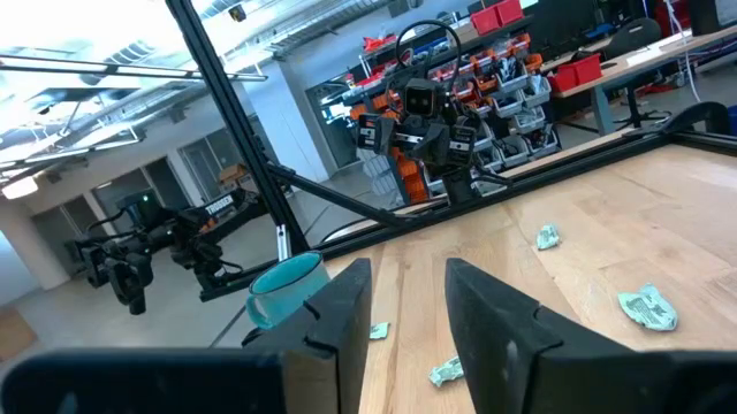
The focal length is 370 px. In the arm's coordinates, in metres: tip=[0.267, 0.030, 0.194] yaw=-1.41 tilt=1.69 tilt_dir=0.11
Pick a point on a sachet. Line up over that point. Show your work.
Sachet: at (448, 370)
Where the gripper would land: below the picture
Error right in the picture ≈ -0.014 m
Error up in the picture ≈ 0.206 m
Picture right, in the arm's axes = (cos(yaw), sin(yaw)) = (cos(-1.41), sin(-1.41)) = (0.160, -0.987)
Picture up, in the arm's axes = (-sin(yaw), cos(yaw)) = (0.987, 0.160)
Move = error right * picture right + error up * picture up = -0.014 * (0.160, -0.987) + 0.206 * (0.987, 0.160) = (0.201, 0.047) m
Goal = tip + move = (0.267, 0.030) + (0.201, 0.047) = (0.468, 0.077) m
Length of the move = sqrt(0.201^2 + 0.047^2) = 0.206 m
Lined up to begin with (within 0.02 m)? 0.206 >= 0.02, so no
